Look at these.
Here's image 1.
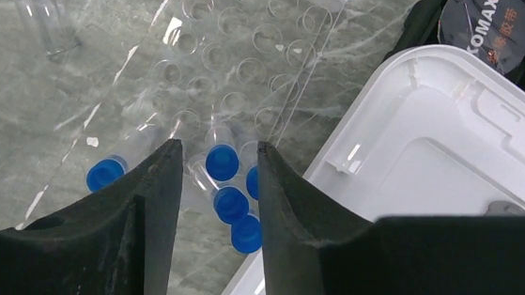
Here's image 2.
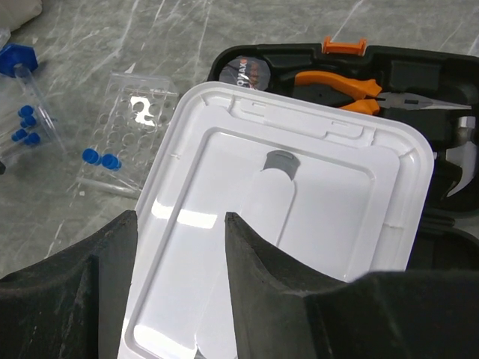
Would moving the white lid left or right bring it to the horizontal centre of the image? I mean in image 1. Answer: left
